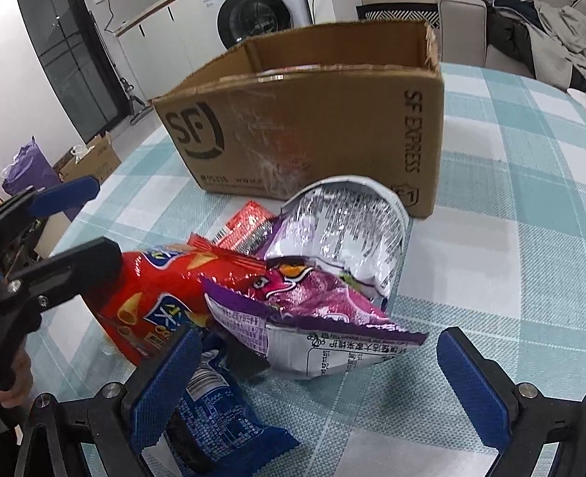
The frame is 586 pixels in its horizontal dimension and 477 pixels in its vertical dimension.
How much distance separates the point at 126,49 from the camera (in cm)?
164.1

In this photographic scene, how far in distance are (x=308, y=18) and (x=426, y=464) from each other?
162.8 centimetres

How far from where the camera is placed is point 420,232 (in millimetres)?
162

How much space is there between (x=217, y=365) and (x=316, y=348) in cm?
6.5

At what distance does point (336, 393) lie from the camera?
0.385 ft

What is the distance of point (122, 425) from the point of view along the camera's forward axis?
5.2cm

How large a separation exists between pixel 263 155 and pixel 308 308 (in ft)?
0.374

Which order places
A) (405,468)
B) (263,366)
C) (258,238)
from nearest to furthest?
(405,468) → (263,366) → (258,238)

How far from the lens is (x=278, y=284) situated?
12.0 cm

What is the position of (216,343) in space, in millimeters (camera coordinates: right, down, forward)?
(-37, 48, 125)

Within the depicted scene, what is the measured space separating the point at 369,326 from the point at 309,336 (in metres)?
0.019

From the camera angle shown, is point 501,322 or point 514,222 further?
point 514,222

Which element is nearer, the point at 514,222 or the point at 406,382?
the point at 406,382

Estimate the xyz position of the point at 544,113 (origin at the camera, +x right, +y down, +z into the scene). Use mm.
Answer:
(290, -154, 215)

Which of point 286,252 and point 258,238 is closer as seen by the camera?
point 286,252

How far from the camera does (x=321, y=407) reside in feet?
0.376

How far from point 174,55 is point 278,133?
6.807ft

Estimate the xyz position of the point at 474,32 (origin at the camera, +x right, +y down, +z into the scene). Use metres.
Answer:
(0.653, -0.795, 0.704)

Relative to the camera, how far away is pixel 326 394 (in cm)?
11.8

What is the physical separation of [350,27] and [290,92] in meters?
0.146

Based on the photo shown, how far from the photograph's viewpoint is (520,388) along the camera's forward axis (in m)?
0.054

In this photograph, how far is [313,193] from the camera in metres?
0.138

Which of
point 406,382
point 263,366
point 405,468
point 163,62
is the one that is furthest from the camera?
point 163,62
